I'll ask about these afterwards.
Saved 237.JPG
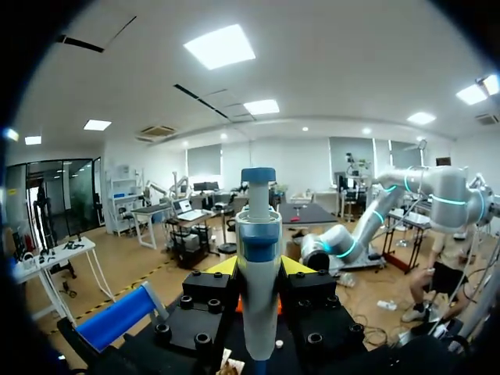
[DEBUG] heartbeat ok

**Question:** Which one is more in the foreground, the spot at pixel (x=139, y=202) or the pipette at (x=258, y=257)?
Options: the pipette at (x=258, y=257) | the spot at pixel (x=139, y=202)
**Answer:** the pipette at (x=258, y=257)

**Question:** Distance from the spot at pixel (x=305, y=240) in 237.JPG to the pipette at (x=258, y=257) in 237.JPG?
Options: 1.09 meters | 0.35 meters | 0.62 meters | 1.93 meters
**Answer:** 0.62 meters

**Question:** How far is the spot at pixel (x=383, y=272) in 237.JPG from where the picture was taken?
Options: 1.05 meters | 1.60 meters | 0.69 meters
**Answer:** 1.60 meters

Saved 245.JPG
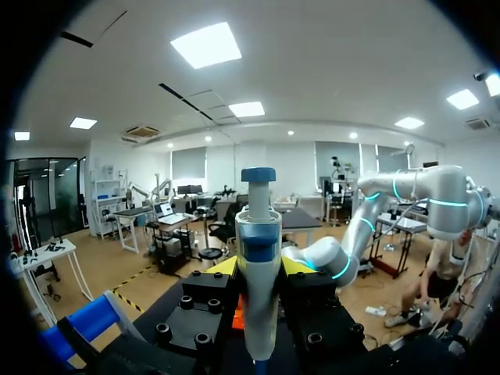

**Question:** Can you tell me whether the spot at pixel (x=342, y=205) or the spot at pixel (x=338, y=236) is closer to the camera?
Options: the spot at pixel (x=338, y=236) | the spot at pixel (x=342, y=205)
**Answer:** the spot at pixel (x=338, y=236)

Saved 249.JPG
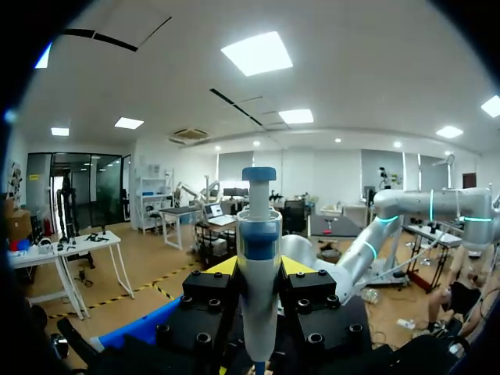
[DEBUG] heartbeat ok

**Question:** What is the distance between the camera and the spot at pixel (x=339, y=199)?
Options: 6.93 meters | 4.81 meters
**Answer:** 4.81 meters

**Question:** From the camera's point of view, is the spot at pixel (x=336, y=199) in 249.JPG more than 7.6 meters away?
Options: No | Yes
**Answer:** No

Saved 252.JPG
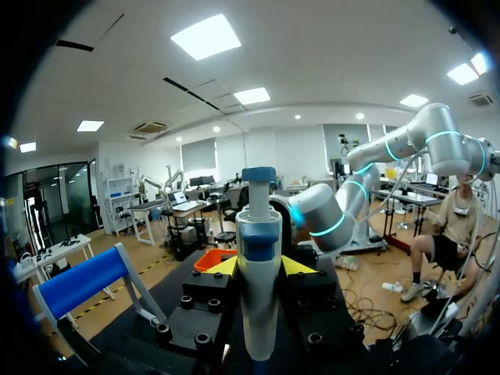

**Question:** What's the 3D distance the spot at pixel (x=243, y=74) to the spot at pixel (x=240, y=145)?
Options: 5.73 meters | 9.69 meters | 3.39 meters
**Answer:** 3.39 meters

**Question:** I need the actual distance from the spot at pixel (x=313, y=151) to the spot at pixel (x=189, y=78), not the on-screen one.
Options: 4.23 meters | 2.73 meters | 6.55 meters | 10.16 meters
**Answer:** 4.23 meters

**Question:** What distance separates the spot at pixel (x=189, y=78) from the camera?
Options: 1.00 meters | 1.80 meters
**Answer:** 1.80 meters

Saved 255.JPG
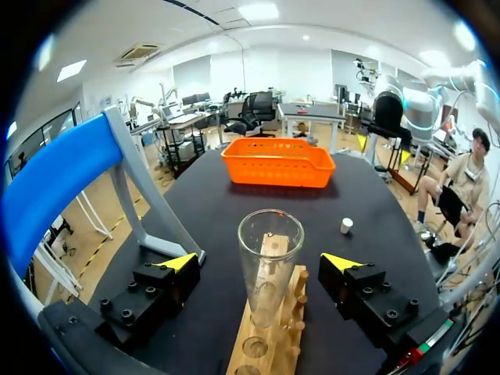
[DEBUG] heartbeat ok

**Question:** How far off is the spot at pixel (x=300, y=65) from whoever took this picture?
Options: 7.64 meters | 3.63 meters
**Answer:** 3.63 meters

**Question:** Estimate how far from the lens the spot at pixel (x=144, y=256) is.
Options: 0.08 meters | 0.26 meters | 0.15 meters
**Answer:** 0.26 meters

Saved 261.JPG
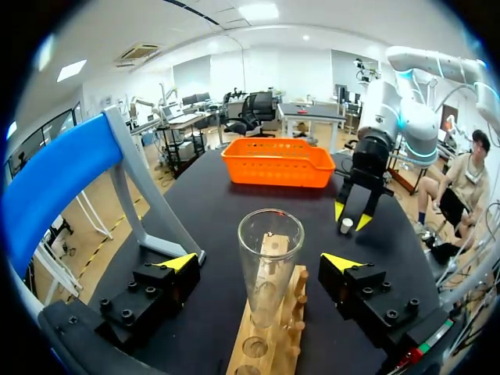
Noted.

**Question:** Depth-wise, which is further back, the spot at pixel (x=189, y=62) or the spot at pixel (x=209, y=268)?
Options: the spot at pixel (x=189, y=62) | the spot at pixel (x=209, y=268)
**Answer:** the spot at pixel (x=189, y=62)

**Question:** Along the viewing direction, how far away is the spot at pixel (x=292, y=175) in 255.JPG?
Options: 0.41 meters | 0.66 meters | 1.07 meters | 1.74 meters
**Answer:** 0.41 meters

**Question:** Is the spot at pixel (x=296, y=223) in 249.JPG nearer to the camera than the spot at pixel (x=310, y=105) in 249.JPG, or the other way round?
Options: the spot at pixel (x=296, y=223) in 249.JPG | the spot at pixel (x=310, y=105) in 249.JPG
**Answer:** the spot at pixel (x=310, y=105) in 249.JPG

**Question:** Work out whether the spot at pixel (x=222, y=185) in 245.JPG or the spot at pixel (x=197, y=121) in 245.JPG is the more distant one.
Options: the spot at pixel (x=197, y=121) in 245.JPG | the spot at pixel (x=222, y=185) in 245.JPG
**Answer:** the spot at pixel (x=222, y=185) in 245.JPG

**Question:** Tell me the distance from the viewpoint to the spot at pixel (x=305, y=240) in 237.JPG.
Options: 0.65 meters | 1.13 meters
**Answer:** 0.65 meters

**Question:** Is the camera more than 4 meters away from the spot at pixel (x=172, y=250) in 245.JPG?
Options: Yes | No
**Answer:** No

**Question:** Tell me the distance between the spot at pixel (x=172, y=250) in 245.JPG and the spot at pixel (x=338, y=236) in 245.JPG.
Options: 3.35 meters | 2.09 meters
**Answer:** 3.35 meters

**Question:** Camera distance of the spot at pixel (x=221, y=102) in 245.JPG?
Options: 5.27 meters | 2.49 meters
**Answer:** 2.49 meters

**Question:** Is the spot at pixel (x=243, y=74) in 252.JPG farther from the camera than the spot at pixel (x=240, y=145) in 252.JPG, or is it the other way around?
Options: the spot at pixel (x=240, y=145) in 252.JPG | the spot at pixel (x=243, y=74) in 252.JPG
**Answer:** the spot at pixel (x=240, y=145) in 252.JPG

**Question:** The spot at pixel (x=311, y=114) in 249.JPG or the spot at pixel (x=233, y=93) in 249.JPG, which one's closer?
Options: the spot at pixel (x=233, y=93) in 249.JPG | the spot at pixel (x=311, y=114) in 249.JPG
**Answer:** the spot at pixel (x=233, y=93) in 249.JPG

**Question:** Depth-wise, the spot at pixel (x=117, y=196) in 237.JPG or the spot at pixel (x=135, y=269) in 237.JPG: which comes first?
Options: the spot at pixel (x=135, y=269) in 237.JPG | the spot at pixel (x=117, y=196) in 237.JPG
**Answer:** the spot at pixel (x=135, y=269) in 237.JPG

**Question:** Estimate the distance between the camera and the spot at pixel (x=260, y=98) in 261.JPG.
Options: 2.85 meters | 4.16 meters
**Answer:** 2.85 meters

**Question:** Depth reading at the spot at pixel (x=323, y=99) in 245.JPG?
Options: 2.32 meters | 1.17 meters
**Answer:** 2.32 meters

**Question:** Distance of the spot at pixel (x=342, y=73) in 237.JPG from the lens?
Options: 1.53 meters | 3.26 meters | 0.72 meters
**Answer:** 1.53 meters

